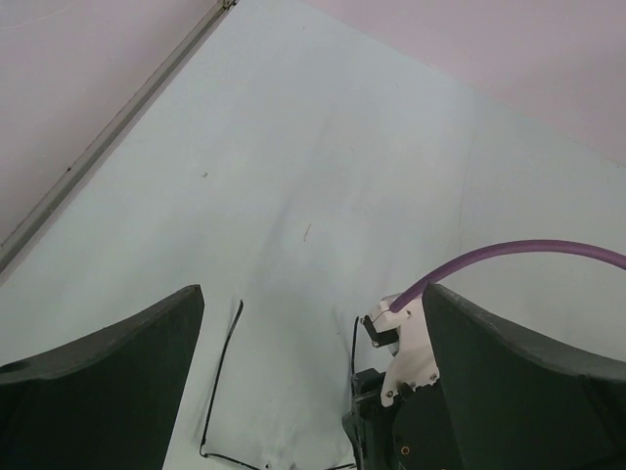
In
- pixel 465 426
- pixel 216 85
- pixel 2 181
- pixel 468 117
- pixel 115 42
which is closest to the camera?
pixel 465 426

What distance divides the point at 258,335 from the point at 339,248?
13.8 cm

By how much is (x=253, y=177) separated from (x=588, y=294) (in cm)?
47.7

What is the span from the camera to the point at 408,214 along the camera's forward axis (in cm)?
49.8

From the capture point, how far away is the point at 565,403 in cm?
6.5

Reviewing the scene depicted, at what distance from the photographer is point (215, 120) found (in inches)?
18.88

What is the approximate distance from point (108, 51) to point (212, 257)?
0.27m

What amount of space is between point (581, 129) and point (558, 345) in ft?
2.29

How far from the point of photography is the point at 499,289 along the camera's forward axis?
1.600ft

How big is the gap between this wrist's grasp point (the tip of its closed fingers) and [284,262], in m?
0.28

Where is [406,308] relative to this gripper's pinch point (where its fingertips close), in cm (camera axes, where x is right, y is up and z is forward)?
(6.4, -3.1, 11.3)

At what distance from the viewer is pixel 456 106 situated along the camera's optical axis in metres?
0.60

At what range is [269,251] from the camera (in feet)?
1.42

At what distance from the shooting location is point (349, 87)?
55.7 cm

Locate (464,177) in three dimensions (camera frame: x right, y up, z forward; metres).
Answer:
(0.212, 0.086, 0.546)

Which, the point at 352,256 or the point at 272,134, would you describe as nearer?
the point at 352,256

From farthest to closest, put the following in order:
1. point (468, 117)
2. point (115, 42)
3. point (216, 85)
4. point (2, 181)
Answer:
point (468, 117) > point (216, 85) > point (115, 42) > point (2, 181)

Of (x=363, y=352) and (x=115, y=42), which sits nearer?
(x=363, y=352)

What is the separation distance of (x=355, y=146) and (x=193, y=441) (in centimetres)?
39.2

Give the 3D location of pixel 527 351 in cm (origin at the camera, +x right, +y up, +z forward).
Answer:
(4.5, -2.4, 8.1)

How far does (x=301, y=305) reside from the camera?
0.42 metres

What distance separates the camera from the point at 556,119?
2.064 ft

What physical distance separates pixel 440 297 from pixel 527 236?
47.9 centimetres

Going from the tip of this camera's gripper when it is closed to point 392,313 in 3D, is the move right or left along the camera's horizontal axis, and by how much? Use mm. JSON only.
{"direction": "right", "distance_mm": 54}

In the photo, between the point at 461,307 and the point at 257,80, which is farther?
the point at 257,80

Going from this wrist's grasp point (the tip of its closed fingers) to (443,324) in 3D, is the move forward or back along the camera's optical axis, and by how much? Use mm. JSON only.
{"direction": "back", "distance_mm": 23}

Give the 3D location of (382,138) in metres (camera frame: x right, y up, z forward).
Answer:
(0.093, 0.140, 0.537)
